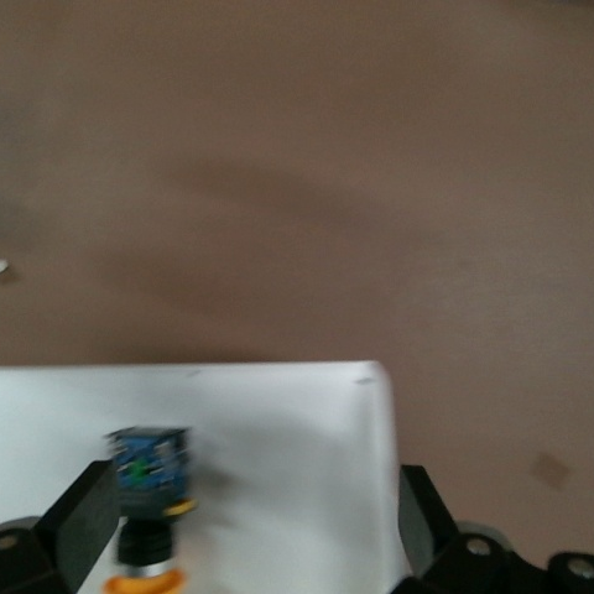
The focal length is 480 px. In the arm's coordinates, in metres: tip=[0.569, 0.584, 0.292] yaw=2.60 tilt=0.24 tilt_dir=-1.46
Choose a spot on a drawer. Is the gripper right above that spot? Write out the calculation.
Drawer: pixel (303, 422)
Where the gripper would land: (298, 423)
Gap right in the picture ≈ 0.004 m
Gap up in the picture ≈ 0.000 m
Picture right, in the arm's axes = (cos(yaw), sin(yaw)) = (cos(2.60), sin(2.60)) = (-0.857, 0.516)
Picture up, in the arm's axes = (-sin(yaw), cos(yaw)) = (-0.516, -0.857)
Move = gap right * picture right + gap up * picture up = 0.004 * (-0.857, 0.516) + 0.000 * (-0.516, -0.857) = (-0.003, 0.002) m
Target = tip + move = (0.569, 0.584) + (-0.003, 0.002) = (0.566, 0.586) m
Distance to move = sqrt((-0.003)^2 + 0.002^2) = 0.004 m
Lined up (within 0.02 m)? 0.004 < 0.02, so yes
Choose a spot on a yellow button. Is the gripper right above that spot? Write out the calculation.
Yellow button: pixel (181, 507)
Where the gripper would land: (298, 423)
Gap right in the picture ≈ -0.055 m
Gap up in the picture ≈ -0.038 m
Picture right, in the arm's axes = (cos(yaw), sin(yaw)) = (cos(2.60), sin(2.60)) = (-0.857, 0.516)
Picture up, in the arm's axes = (-sin(yaw), cos(yaw)) = (-0.516, -0.857)
Move = gap right * picture right + gap up * picture up = -0.055 * (-0.857, 0.516) + (-0.038) * (-0.516, -0.857) = (0.067, 0.004) m
Target = tip + move = (0.569, 0.584) + (0.067, 0.004) = (0.636, 0.588) m
Distance to move = sqrt(0.067^2 + 0.004^2) = 0.067 m
Lined up (within 0.02 m)? 0.067 >= 0.02, so no
